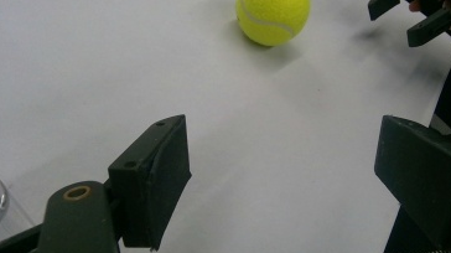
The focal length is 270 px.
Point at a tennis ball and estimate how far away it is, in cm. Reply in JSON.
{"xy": [271, 6], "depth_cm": 21.4}
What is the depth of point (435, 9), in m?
0.327
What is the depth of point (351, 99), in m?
0.271
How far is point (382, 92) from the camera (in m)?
0.300
